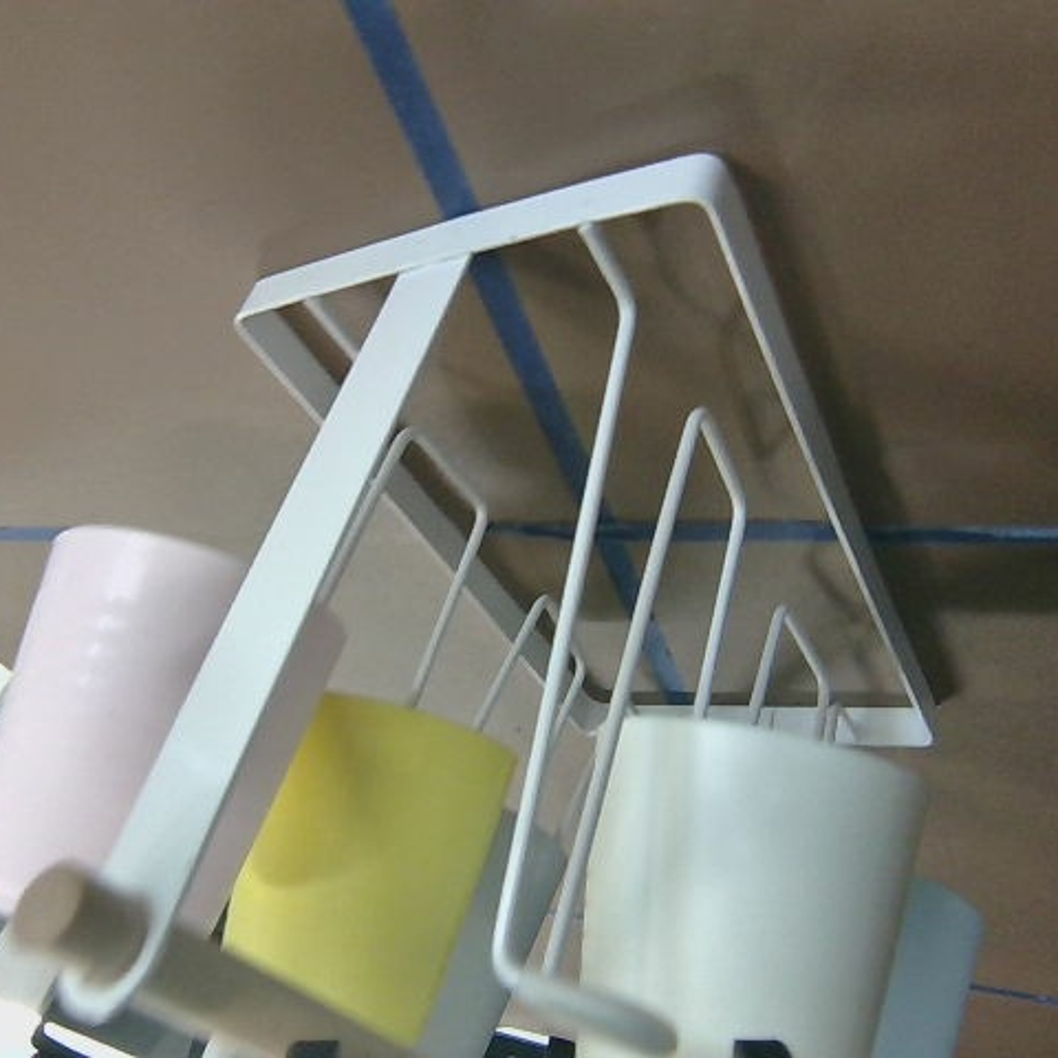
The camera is 188 mm above the table.
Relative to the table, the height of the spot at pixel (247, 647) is 116 mm.
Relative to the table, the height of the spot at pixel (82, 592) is 100 mm.
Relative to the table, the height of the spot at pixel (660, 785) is 97 mm.
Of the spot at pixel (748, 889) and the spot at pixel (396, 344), the spot at pixel (396, 344) is lower.
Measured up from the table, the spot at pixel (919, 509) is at 0 mm.
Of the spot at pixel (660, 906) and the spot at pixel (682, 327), the spot at pixel (682, 327) is lower.
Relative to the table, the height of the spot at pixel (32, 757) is 134 mm.
